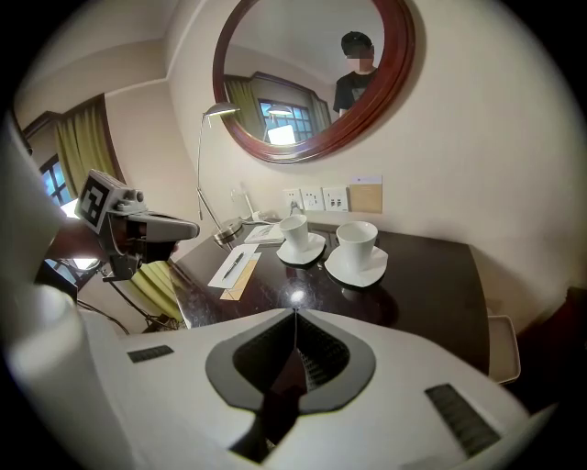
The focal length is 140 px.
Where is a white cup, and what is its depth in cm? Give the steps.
Position in the image: (358, 237)
Opposite edges: (354, 222), (366, 264)
Apparent span = √((366 − 354)² + (264 − 222)²) = 44 px
Real span ≈ 9.8 cm
Distance from the camera = focal length × real span ÷ apparent span = 140 × 9.8 ÷ 44 = 31.2 cm
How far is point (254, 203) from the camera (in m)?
0.77
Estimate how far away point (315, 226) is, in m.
0.55
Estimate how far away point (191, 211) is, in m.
1.07
